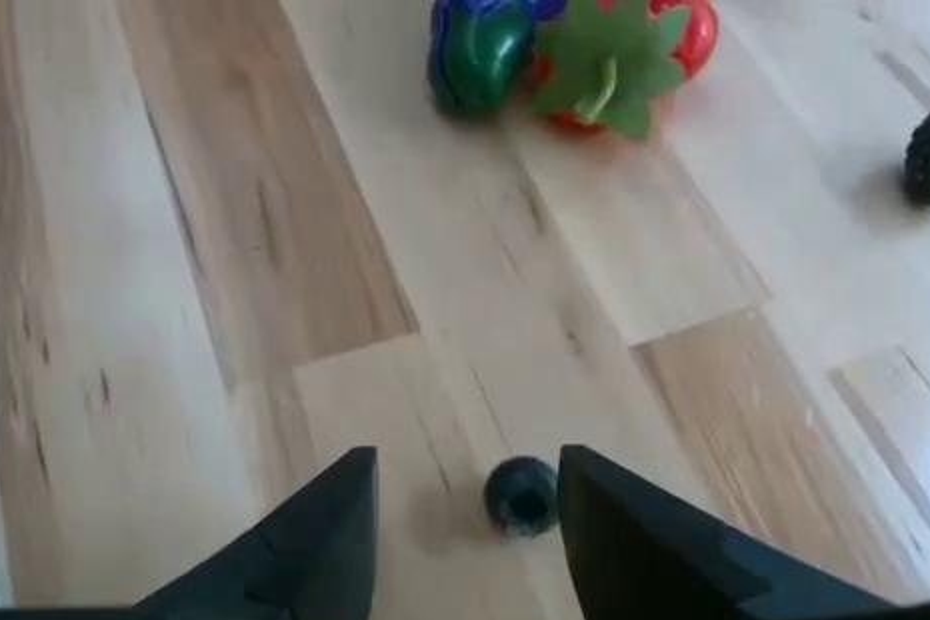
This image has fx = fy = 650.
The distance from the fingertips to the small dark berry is 21 mm.
